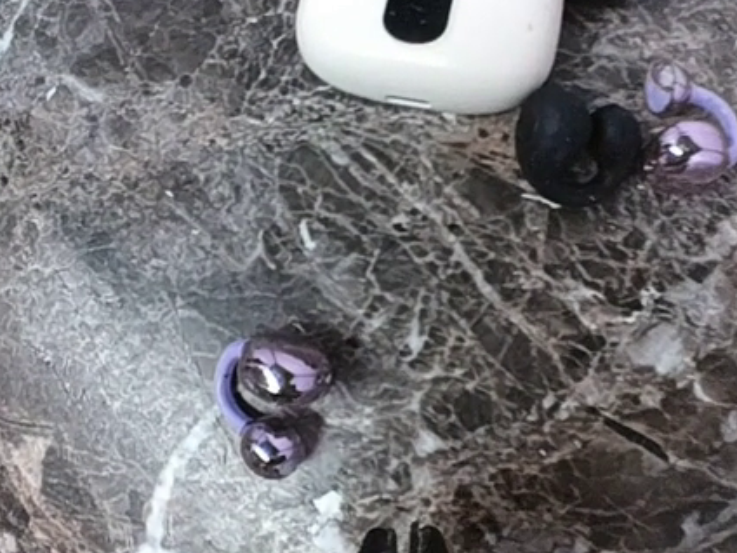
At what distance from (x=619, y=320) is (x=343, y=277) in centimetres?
5.7

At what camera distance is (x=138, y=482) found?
0.13 meters

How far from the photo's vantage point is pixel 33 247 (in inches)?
5.37

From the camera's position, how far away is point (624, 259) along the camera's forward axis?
11.4cm

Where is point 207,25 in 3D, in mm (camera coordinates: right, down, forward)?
(-40, -61, 134)

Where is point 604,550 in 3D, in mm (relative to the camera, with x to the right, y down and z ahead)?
(48, 58, 109)

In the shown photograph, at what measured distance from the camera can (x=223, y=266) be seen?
12.7 centimetres

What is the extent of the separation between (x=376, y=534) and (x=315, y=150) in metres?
0.08

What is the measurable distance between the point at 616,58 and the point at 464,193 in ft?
0.15

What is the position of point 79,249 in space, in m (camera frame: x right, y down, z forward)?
(-0.071, -0.006, 0.134)

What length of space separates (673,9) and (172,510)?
0.537ft

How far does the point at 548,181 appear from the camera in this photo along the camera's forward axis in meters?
0.11

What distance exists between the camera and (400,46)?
0.10 metres

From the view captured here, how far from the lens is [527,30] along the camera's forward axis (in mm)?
100

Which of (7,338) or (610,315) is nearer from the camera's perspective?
(610,315)

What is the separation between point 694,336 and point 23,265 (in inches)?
6.26

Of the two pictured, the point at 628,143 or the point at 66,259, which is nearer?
the point at 628,143

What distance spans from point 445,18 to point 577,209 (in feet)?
0.15

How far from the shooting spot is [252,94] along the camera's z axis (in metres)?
0.13

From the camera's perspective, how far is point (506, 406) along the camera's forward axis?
11.5cm
